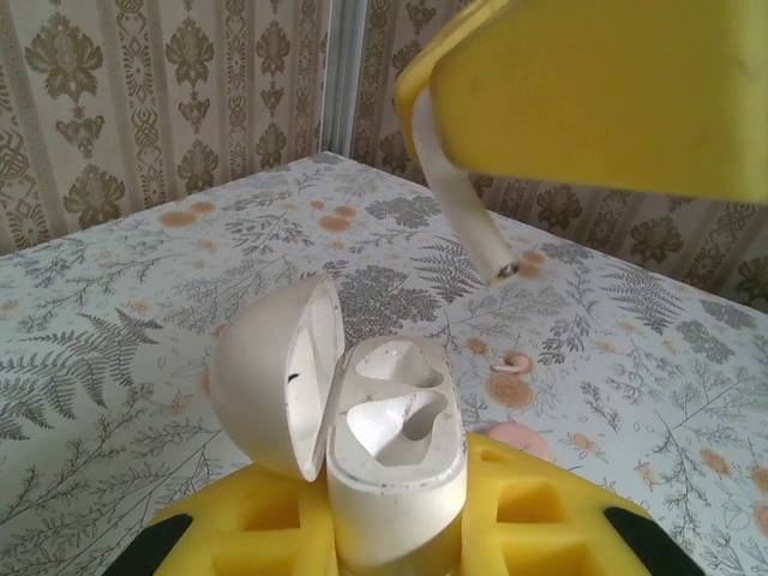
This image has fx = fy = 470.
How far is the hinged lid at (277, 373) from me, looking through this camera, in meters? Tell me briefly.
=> Roughly 0.06 m from the viewpoint.
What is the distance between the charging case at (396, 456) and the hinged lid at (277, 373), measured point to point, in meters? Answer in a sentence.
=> My estimate is 0.02 m.
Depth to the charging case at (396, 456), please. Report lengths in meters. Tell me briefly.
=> Maybe 0.07 m.
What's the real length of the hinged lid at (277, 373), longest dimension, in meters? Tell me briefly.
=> 0.03 m, roughly.
